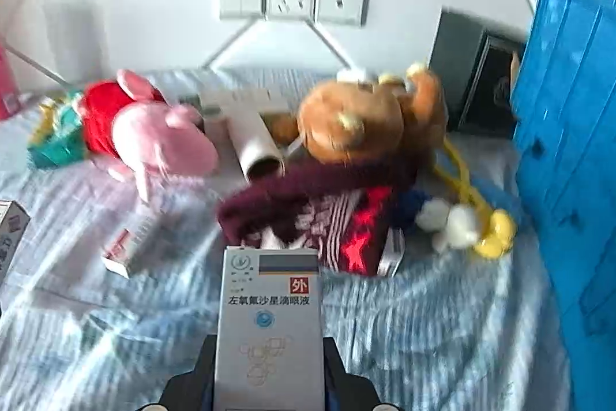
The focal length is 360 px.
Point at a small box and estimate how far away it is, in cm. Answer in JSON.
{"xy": [134, 245], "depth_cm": 30.8}
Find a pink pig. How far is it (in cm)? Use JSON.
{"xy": [151, 132], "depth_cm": 30.6}
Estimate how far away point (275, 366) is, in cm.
9.3
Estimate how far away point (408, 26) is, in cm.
51.1
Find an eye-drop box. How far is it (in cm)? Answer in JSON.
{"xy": [270, 346], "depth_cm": 9.6}
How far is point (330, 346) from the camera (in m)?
0.103
